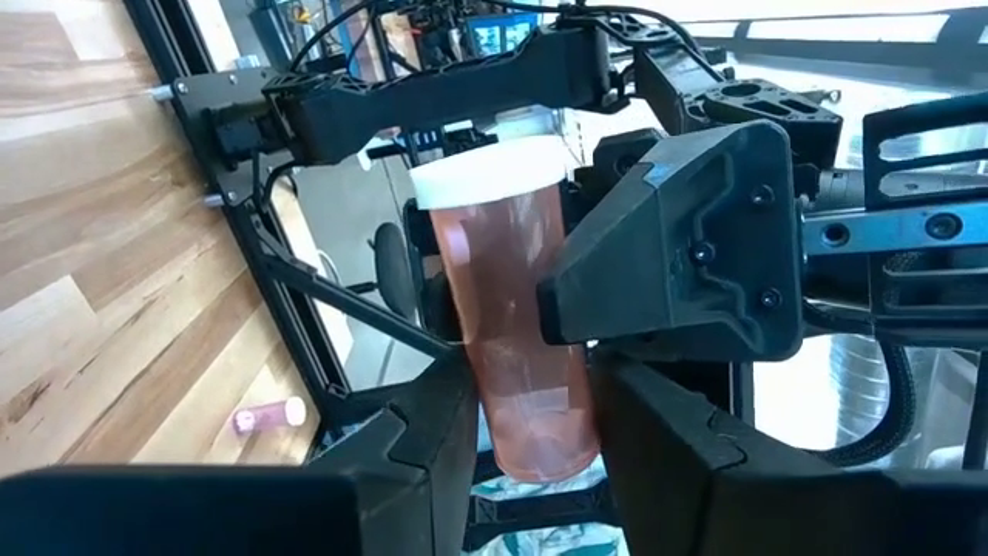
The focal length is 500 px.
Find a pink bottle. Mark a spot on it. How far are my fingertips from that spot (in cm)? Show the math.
Where the fingertips would meet: at (543, 369), depth ≈ 11.0 cm
Pink bottle: at (488, 187), depth ≈ 8.1 cm
Ahead = object depth - fingertip depth = 8.1 - 11.0 = -2.9 cm
Right of the fingertips ≈ -1.1 cm
Down from the fingertips ≈ -3.4 cm
Distance = sqrt(ahead^2 + right^2 + down^2) = sqrt((-2.9)^2 + (-1.1)^2 + (-3.4)^2) = 4.6 cm
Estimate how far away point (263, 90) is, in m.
0.494
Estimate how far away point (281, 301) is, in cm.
58.4
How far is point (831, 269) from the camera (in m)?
0.148
